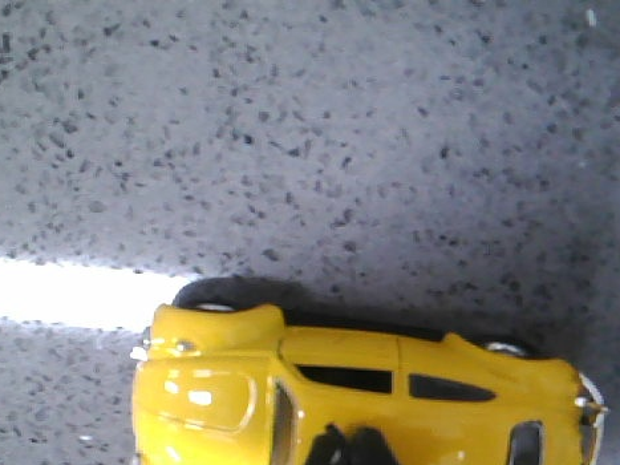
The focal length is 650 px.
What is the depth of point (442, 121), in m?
0.15
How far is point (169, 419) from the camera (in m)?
0.13
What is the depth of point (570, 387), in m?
0.14
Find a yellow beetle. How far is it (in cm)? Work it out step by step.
Location: (491, 431)
Opposite edges: (132, 391), (594, 460)
Span in the image = sqrt((594 - 132)**2 + (460 - 391)**2) = 467 px
Physical span ~ 10.1 cm
Distance from the camera = focal length * physical span / span in the image = 650 * 10.1 / 467 = 14.1 cm
